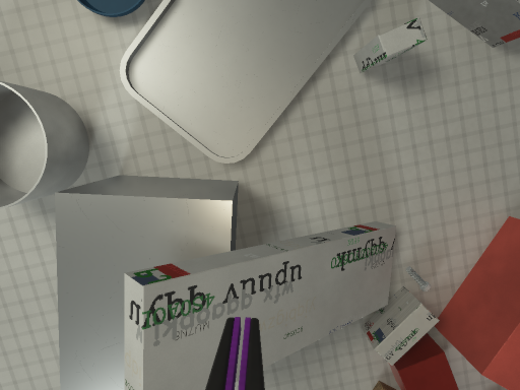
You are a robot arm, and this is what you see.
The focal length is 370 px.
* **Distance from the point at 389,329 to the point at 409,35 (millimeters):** 239 millimetres
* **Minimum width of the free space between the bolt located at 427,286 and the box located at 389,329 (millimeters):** 9 millimetres
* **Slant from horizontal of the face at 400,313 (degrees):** 90 degrees
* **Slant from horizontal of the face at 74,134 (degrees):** 89 degrees
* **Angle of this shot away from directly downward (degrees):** 9 degrees
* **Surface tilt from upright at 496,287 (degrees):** 0 degrees
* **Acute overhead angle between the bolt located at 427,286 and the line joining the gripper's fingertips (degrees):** 45 degrees
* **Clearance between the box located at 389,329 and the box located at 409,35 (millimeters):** 202 millimetres
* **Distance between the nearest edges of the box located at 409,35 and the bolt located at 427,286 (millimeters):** 183 millimetres
